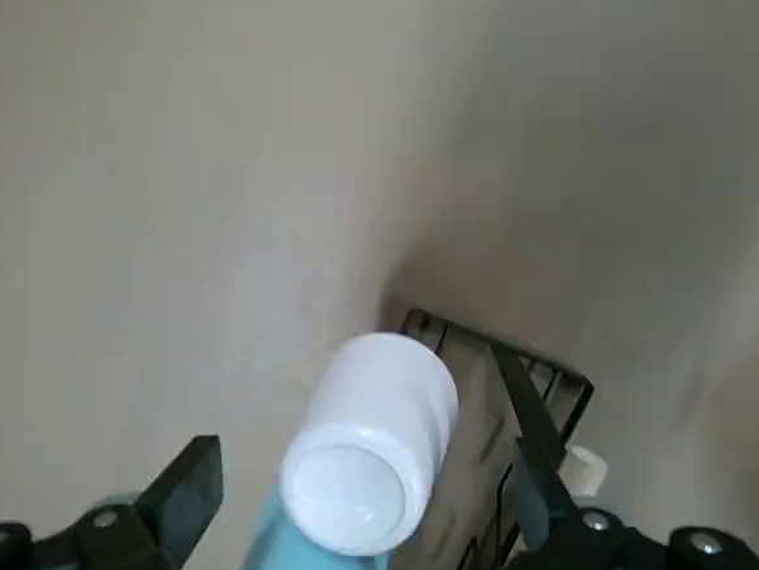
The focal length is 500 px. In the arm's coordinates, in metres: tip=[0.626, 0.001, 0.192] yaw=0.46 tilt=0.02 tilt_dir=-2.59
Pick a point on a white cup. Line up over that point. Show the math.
White cup: at (367, 450)
Where the gripper would land: (374, 429)
Gap right in the image: about -0.003 m
Gap up in the image: about -0.008 m
Image right, in the arm's axes = (cos(yaw), sin(yaw)) = (cos(0.46), sin(0.46)) = (0.896, 0.444)
Image up, in the arm's axes = (-sin(yaw), cos(yaw)) = (-0.444, 0.896)
Move = gap right * image right + gap up * image up = -0.003 * (0.896, 0.444) + (-0.008) * (-0.444, 0.896) = (0.001, -0.009) m
New position = tip + move = (0.626, 0.001) + (0.001, -0.009) = (0.627, -0.008) m
Length of the move = sqrt(0.001^2 + (-0.009)^2) = 0.009 m
Already lined up (within 0.02 m)? 0.009 < 0.02, so yes
